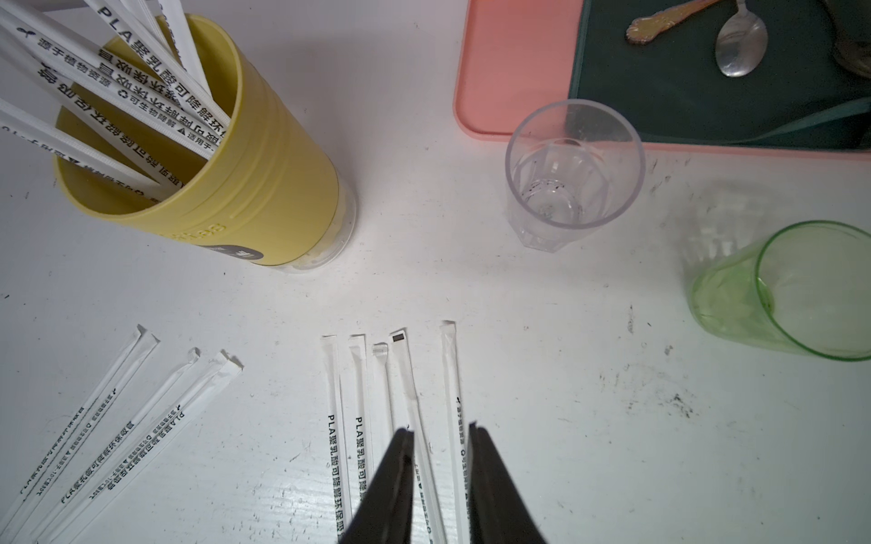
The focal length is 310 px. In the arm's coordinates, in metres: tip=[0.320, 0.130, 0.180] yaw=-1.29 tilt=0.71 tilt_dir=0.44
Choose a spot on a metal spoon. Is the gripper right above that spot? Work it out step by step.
Metal spoon: at (740, 46)
Going straight down, the gripper lands at: (465, 383)
Error right in the picture ≈ 0.250 m
Error up in the picture ≈ 0.272 m
Picture right, in the arm's axes = (cos(yaw), sin(yaw)) = (cos(-1.29), sin(-1.29)) = (0.277, -0.961)
Picture up, in the arm's axes = (-sin(yaw), cos(yaw)) = (0.961, 0.277)
Move = error right × picture right + error up × picture up = 0.250 × (0.277, -0.961) + 0.272 × (0.961, 0.277) = (0.331, -0.165) m
New position = tip + move = (0.320, 0.130) + (0.331, -0.165) = (0.651, -0.035) m
Length of the move = √(0.331² + (-0.165)²) = 0.370 m
Lined up (within 0.02 m)? 0.370 ≥ 0.02, so no
